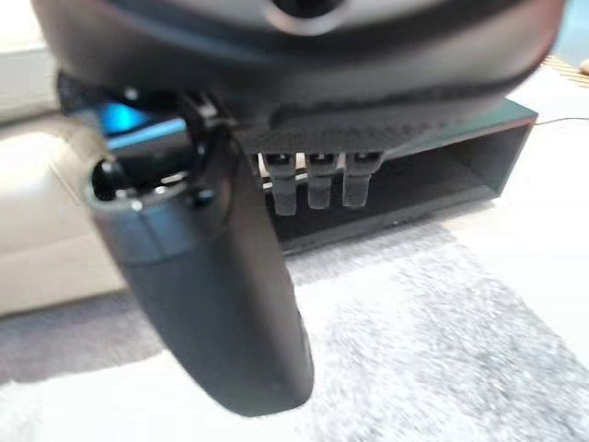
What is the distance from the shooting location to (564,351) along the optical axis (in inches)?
15.80

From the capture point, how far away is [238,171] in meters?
0.068

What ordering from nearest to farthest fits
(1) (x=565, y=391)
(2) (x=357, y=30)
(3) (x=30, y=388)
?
(2) (x=357, y=30) → (1) (x=565, y=391) → (3) (x=30, y=388)

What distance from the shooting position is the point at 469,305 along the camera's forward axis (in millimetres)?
474

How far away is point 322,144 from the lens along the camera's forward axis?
0.073 metres

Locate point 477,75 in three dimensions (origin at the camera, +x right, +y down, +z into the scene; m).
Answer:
(0.033, -0.028, 0.051)

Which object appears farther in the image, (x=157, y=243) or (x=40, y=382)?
(x=40, y=382)

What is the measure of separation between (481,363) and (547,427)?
95 millimetres

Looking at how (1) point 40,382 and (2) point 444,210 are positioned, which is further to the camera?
(2) point 444,210

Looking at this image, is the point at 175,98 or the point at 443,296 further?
the point at 443,296

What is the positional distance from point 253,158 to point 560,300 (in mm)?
597

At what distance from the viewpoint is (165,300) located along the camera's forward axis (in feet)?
0.222

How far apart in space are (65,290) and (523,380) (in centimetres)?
75.8

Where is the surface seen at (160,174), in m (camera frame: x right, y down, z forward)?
(-0.029, -0.012, 0.061)

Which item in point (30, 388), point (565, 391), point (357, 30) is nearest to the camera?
point (357, 30)

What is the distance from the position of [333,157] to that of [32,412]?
2.146 ft

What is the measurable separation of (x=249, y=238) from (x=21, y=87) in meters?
0.517

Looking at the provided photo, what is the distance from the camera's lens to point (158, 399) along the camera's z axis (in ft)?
1.454

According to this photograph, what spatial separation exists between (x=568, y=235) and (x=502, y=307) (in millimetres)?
240

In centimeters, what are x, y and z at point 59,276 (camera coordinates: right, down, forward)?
(-41.3, 8.3, 49.6)

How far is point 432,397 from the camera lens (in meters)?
0.389

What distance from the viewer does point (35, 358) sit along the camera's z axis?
529 mm

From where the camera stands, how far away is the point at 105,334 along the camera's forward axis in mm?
545
